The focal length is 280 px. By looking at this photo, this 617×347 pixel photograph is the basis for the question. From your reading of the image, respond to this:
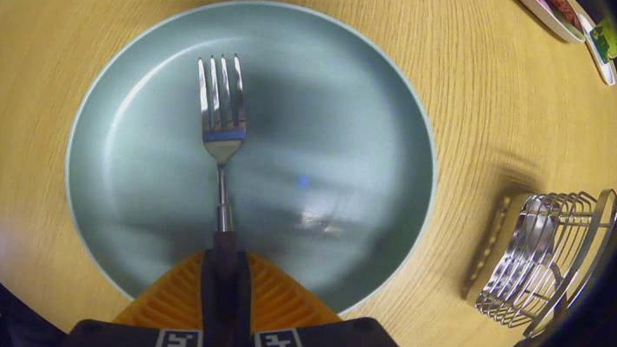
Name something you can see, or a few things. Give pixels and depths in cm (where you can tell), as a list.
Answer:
- wooden table (32, 81): 13.9 cm
- blue-grey plate (361, 81): 15.1 cm
- wire cutlery holder (543, 265)
- fork (222, 121): 14.4 cm

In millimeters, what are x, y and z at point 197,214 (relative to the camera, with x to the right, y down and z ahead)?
(-59, 27, 145)

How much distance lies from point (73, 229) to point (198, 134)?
122 millimetres

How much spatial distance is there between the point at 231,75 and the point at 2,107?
0.227 meters

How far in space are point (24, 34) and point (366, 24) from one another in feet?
1.050

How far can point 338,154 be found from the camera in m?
0.154

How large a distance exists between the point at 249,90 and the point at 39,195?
0.592ft

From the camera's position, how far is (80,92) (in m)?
0.145

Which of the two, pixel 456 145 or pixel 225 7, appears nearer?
pixel 225 7

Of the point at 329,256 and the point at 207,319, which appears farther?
the point at 329,256

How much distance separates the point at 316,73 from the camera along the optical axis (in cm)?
15.2

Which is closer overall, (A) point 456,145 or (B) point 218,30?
(B) point 218,30

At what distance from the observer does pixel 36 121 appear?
14.0cm

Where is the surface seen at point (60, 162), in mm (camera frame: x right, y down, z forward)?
(-170, -4, 142)

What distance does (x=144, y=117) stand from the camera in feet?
0.463

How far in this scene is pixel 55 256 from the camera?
13.9 centimetres

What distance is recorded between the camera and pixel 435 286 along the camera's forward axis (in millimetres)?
163

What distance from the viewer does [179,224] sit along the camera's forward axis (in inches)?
5.65
